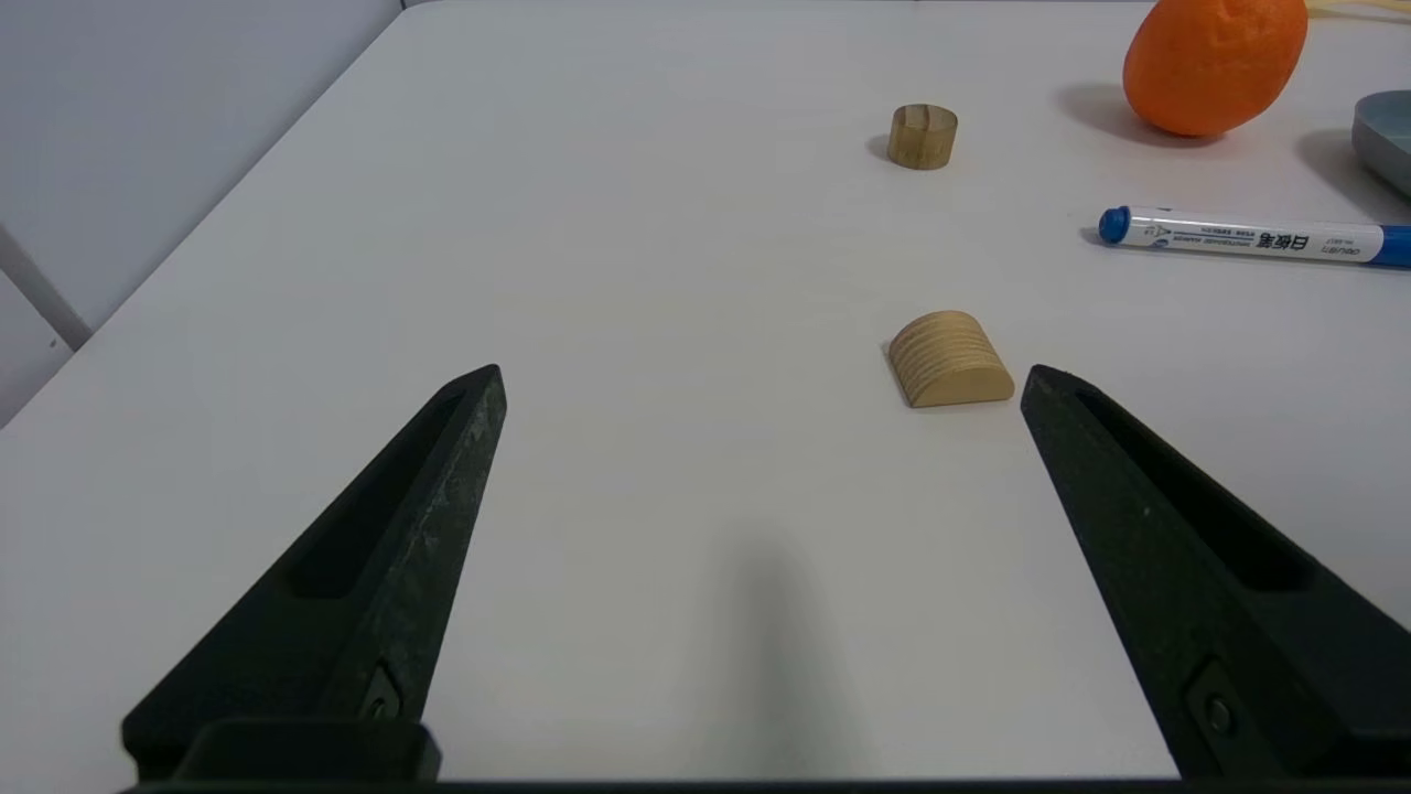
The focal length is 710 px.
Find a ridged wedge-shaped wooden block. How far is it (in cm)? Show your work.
Position in the image: (950, 360)
Edge pixels: (887, 363), (997, 353)
Span in the image = √((997 − 887)² + (363 − 353)²) = 110 px
True span ≈ 3.7 cm
Distance from the camera = focal length × true span ÷ span in the image = 710 × 3.7 ÷ 110 = 23.9 cm
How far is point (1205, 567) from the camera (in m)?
0.077
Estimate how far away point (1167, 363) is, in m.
0.257
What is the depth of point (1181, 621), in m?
0.082
